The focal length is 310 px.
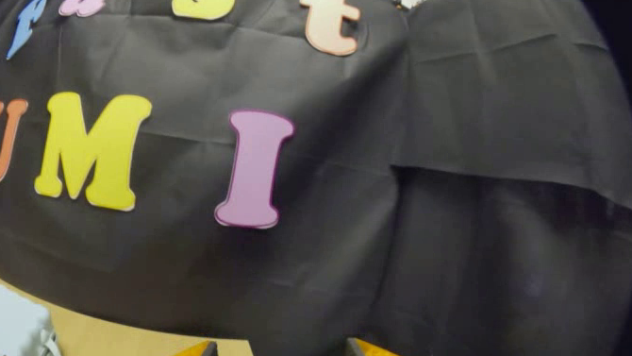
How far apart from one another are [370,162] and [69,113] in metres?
0.890

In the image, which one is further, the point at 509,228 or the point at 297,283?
the point at 297,283

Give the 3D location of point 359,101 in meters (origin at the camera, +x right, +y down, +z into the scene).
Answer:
(0.141, -0.276, 0.948)

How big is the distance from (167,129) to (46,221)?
43.6cm

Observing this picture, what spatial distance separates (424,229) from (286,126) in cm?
51.2

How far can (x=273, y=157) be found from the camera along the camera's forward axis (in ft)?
2.665

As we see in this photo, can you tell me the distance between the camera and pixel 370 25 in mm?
976

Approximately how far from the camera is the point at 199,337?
0.720 meters

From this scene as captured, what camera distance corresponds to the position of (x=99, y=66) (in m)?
0.649

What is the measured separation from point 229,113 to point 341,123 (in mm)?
328

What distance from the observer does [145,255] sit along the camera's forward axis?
681 millimetres

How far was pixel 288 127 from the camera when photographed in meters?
0.832

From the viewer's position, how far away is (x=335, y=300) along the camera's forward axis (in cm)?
90.7

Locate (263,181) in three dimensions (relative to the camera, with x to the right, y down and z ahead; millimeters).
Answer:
(-135, 9, 800)

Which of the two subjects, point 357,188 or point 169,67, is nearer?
point 169,67

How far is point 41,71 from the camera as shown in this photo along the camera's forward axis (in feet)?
1.895

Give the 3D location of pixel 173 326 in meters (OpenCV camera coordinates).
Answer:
(-0.393, 0.455, 0.698)

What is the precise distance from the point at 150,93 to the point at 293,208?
52.7 centimetres

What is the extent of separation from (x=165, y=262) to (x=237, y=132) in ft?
1.395

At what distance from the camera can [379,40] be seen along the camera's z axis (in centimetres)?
98.3

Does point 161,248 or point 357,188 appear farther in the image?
point 357,188
